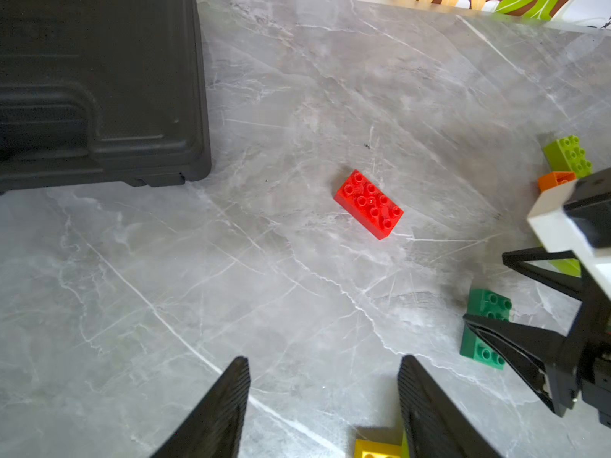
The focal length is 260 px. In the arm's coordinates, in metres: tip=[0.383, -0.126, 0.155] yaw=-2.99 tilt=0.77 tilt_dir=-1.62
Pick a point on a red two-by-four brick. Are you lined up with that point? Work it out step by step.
Red two-by-four brick: pixel (369, 204)
Where the gripper would land if it went straight down: (293, 333)
Offset right in the picture ≈ 0.069 m
Offset up in the picture ≈ 0.111 m
Picture right, in the arm's axes = (cos(yaw), sin(yaw)) = (cos(-2.99), sin(-2.99)) = (-0.989, -0.151)
Picture up, in the arm's axes = (-sin(yaw), cos(yaw)) = (0.151, -0.989)
Move = offset right × picture right + offset up × picture up = 0.069 × (-0.989, -0.151) + 0.111 × (0.151, -0.989) = (-0.051, -0.120) m
New position = tip + move = (0.383, -0.126) + (-0.051, -0.120) = (0.332, -0.246) m
Length of the move = √((-0.051)² + (-0.120)²) = 0.130 m
Lined up (within 0.02 m)? 0.130 ≥ 0.02, so no
